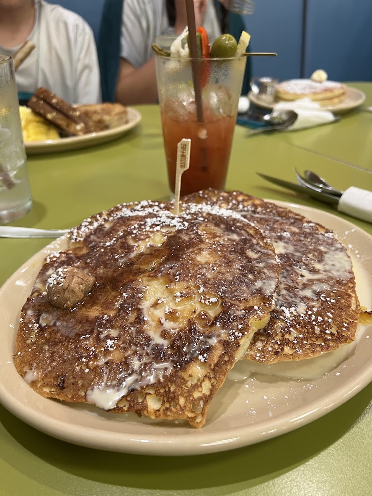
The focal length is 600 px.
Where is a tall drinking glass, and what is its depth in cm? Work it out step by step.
Position in the image: (190, 121)
Edge pixels: (198, 190), (200, 59)
Span in pixels = √((200 − 198)² + (190 − 59)²) = 131 px
Physical span ≈ 13.6 cm
Distance = focal length × physical span / span in pixels = 600 × 13.6 / 131 = 62.3 cm
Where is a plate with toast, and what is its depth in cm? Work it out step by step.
Position in the image: (72, 123)
Edge pixels: (22, 125), (139, 121)
Span in pixels = √((139 − 22)² + (125 − 121)²) = 117 px
Physical span ≈ 16.0 cm
Distance = focal length × physical span / span in pixels = 600 × 16.0 / 117 = 82.1 cm
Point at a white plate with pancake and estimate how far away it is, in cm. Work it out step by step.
Position in the image: (336, 108)
Edge pixels: (251, 101), (365, 99)
Span in pixels = √((365 − 251)² + (101 − 99)²) = 114 px
Physical span ≈ 19.2 cm
Distance = focal length × physical span / span in pixels = 600 × 19.2 / 114 = 101.1 cm
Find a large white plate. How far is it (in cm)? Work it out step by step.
Position in the image: (84, 138)
Edge pixels: (27, 153), (139, 122)
Span in pixels = √((139 − 27)² + (153 − 122)²) = 116 px
Physical span ≈ 15.6 cm
Distance = focal length × physical span / span in pixels = 600 × 15.6 / 116 = 80.7 cm
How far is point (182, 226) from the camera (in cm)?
53.3
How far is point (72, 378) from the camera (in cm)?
43.5
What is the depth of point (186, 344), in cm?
44.1
